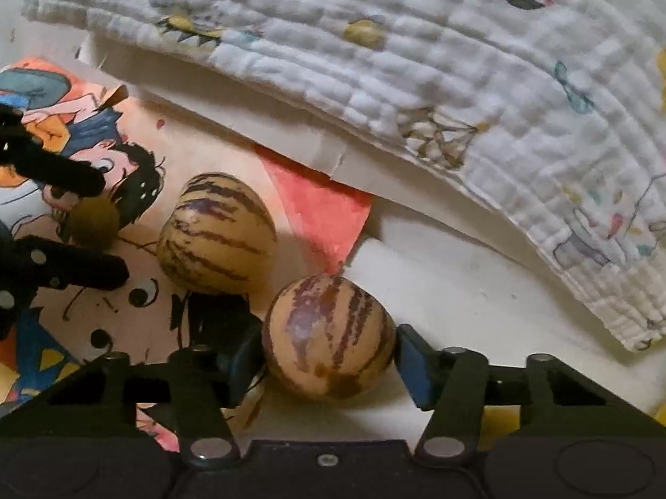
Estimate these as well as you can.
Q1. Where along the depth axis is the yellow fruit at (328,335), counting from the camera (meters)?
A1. 0.120

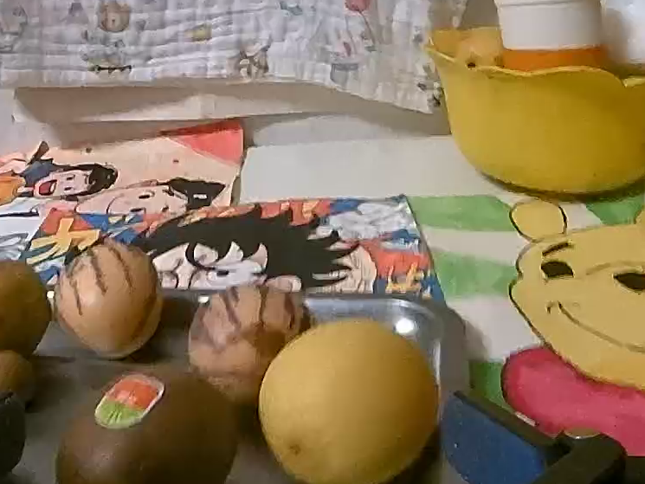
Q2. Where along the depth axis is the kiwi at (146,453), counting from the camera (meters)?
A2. 0.179

